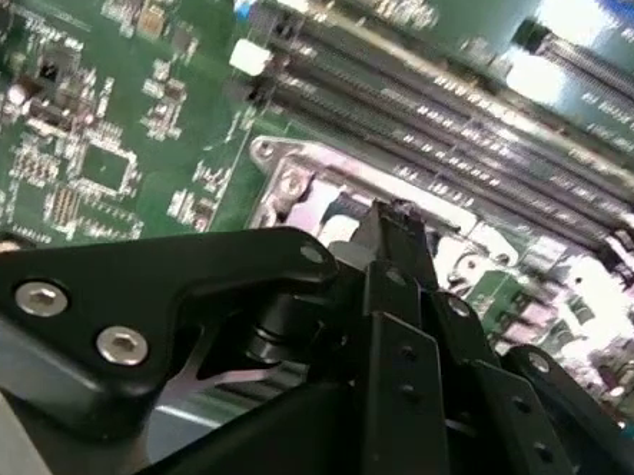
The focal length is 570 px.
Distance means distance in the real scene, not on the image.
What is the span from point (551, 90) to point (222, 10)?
102mm

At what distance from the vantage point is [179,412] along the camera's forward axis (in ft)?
0.784

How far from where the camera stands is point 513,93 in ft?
0.575

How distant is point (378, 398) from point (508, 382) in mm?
31

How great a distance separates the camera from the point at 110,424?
70mm

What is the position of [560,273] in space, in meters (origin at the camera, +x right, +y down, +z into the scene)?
(0.091, 0.014, 0.207)

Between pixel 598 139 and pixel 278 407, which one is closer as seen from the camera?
pixel 278 407

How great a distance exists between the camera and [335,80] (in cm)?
17.3

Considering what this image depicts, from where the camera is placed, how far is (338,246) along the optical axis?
0.136 meters

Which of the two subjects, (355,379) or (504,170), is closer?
(355,379)

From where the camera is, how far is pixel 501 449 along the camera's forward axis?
80 millimetres

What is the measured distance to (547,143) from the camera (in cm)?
18.2

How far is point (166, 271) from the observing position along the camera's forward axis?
0.296 feet

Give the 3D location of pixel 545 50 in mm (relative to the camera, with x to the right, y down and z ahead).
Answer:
(66, -54, 163)

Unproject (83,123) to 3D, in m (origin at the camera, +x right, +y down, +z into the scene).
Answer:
(-0.074, -0.036, 0.186)

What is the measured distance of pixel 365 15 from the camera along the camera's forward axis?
0.166m

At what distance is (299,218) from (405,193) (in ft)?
0.121

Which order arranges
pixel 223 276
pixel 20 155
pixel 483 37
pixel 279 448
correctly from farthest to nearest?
1. pixel 20 155
2. pixel 483 37
3. pixel 223 276
4. pixel 279 448

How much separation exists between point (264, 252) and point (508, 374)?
1.96 inches

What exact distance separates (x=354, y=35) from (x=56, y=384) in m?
0.132

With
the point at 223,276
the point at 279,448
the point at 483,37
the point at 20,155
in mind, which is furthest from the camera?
the point at 20,155

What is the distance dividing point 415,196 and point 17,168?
0.438 feet

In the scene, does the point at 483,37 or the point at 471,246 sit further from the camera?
the point at 471,246
